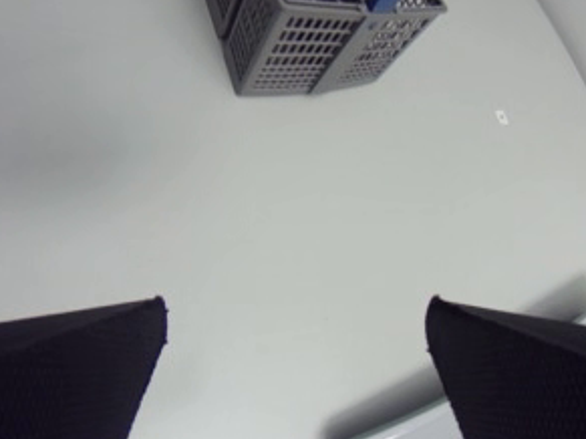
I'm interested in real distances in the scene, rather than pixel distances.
how far apart pixel (93, 341) and pixel (313, 421)
Reply in plain English. Answer: Looks like 10.6 inches.
how far apart pixel (101, 397) and pixel (363, 33)
Reply in plain English. Answer: Looks like 12.0 inches.
how far apart pixel (81, 435) and pixel (113, 15)
Reply in plain English. Answer: Looks like 14.8 inches.
how far away is pixel (113, 15) from the camera in this shot
Reply in plain English. Answer: About 13.9 inches.
Along the viewing direction, how far away is pixel (101, 397)? Reply in plain English. Answer: It's about 3.0 inches away.
